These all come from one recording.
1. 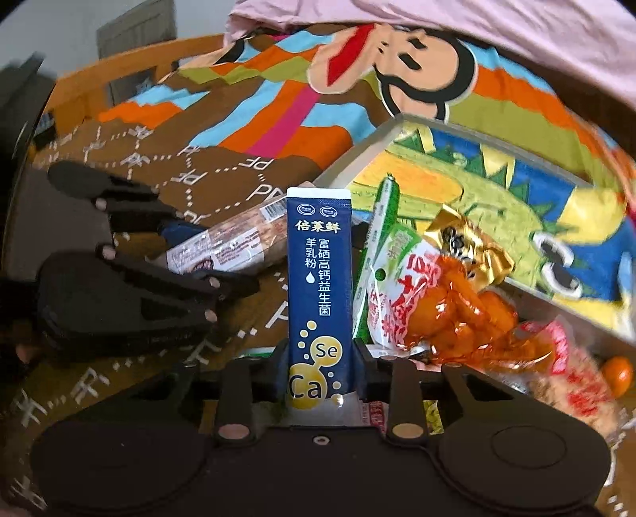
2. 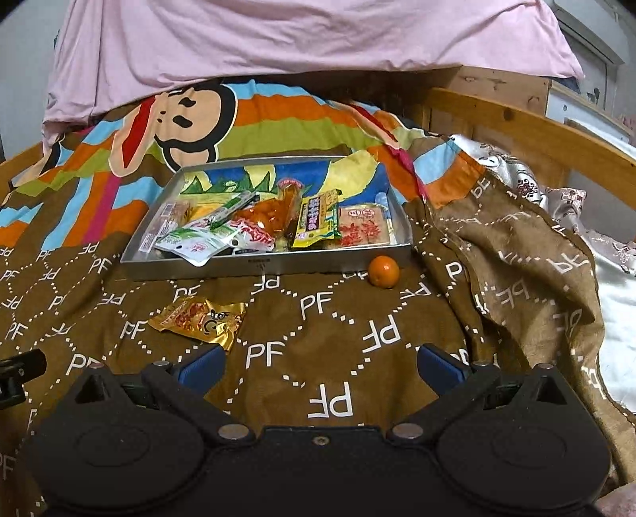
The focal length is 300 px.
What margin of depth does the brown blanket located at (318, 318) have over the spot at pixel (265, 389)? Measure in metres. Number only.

0.055

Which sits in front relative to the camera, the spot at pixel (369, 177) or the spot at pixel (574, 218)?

spot at pixel (574, 218)

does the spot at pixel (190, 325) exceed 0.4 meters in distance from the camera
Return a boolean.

false

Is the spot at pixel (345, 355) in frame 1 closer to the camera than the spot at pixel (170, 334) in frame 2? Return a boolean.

true

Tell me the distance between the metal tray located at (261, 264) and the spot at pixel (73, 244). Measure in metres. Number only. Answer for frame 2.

0.323

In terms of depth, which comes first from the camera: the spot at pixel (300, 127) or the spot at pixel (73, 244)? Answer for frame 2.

spot at pixel (73, 244)

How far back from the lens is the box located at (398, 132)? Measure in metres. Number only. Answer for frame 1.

0.378

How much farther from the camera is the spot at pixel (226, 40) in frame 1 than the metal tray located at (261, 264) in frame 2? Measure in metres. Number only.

0.270

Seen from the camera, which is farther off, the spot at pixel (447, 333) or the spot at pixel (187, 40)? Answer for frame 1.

spot at pixel (187, 40)

